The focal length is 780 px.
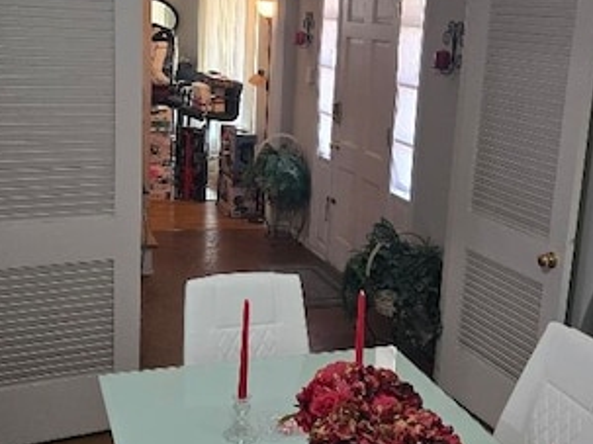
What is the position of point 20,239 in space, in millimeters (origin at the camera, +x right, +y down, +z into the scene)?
(-1004, 63, 2835)

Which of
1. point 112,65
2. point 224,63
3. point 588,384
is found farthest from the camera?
point 224,63

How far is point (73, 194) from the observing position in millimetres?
2892

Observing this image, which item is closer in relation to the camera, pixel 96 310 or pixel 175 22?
pixel 96 310

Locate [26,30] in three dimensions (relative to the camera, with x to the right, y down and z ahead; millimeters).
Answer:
(-933, -663, 2667)

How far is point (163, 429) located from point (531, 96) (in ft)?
6.43

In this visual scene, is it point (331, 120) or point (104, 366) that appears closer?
point (104, 366)

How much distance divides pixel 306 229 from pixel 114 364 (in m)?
3.00

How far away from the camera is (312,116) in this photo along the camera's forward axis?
19.1 ft

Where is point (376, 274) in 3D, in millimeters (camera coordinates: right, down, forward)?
(396, 260, 3849)

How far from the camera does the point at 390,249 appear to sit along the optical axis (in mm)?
3862

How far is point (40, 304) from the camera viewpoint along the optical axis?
9.64 feet

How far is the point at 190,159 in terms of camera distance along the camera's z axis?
7227 millimetres

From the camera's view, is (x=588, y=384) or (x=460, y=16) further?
(x=460, y=16)

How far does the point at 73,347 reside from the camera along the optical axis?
9.98 feet

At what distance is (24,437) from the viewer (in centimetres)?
303

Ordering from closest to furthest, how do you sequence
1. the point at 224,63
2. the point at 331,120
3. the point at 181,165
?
1. the point at 331,120
2. the point at 181,165
3. the point at 224,63

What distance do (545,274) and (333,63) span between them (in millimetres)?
2800

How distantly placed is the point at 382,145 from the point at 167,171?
3.23m

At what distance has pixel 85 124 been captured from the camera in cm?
284

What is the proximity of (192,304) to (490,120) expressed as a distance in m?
1.58

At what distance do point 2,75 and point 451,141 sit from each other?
7.12 feet

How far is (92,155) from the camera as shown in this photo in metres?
2.89
